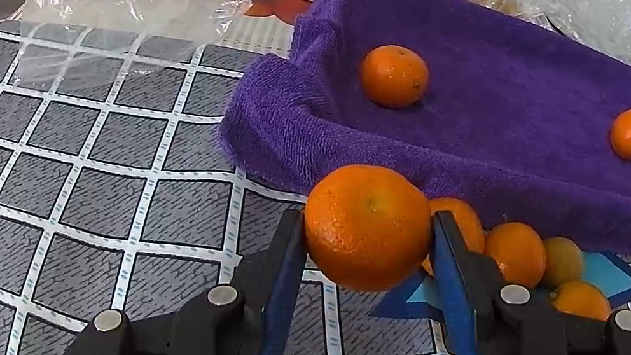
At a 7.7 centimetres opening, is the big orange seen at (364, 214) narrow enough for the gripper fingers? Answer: yep
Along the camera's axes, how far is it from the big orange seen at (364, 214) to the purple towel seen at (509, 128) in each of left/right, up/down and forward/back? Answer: right by 9.7 centimetres, up by 2.1 centimetres and forward by 14.7 centimetres
